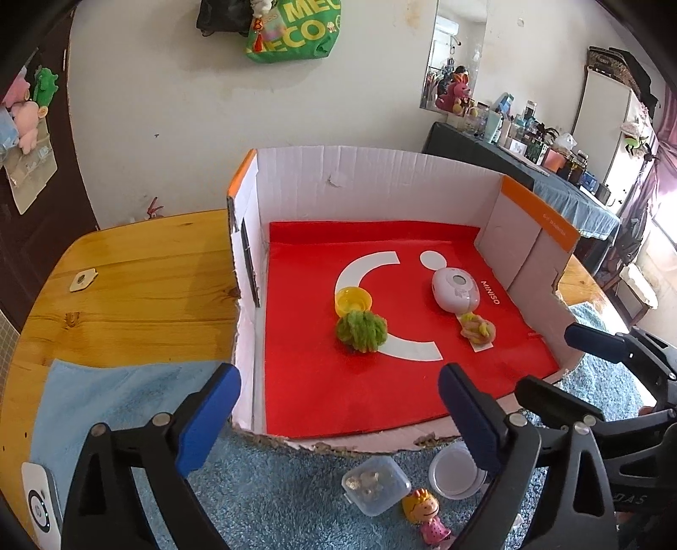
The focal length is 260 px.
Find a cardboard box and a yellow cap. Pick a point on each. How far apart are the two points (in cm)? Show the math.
Cardboard box: pixel (381, 178), depth ~ 24.1 cm
Yellow cap: pixel (353, 299), depth ~ 21.8 cm
Offset in the image plane ~ 12.5 cm
Depth offset = 24.1 - 21.8 = 2.3 cm
Distance = sqrt(offset in the image plane**2 + depth offset**2) = sqrt(12.5**2 + 2.3**2) = 12.7 cm
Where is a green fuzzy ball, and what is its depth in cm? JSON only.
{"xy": [361, 331], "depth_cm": 17.7}
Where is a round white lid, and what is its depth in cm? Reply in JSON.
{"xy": [455, 470], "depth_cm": 13.1}
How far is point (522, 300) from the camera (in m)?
0.236
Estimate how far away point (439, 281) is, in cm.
22.9
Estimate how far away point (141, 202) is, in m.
0.994
